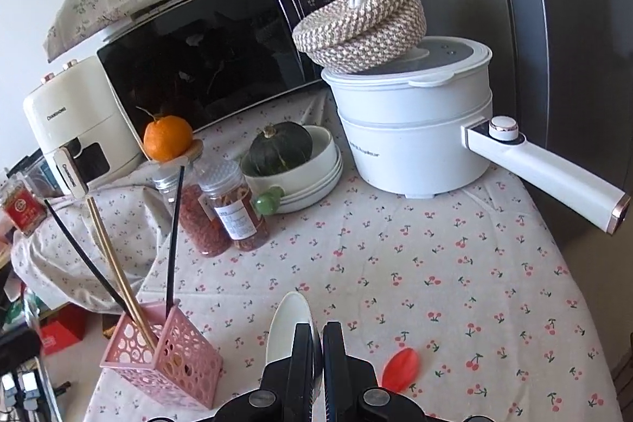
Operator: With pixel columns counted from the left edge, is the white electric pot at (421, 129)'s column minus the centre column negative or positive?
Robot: Positive
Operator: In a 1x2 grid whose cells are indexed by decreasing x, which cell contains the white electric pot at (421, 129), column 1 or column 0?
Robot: Column 0
